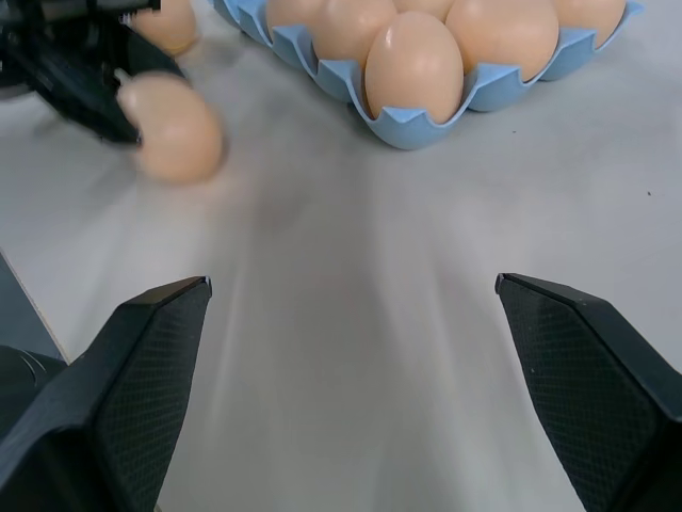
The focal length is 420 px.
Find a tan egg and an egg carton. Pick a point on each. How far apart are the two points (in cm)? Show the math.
Tan egg: pixel (181, 152), depth: about 17.6 cm
Egg carton: pixel (493, 85), depth: about 16.9 cm
Difference in the image plane: about 13.1 cm
Depth difference = 17.6 - 16.9 = 0.7 cm
Distance = sqrt(difference in the image plane^2 + depth difference^2) = sqrt(13.1^2 + 0.7^2) = 13.1 cm
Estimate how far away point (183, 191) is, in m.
0.197
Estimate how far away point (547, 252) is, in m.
0.145
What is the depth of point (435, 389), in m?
0.121
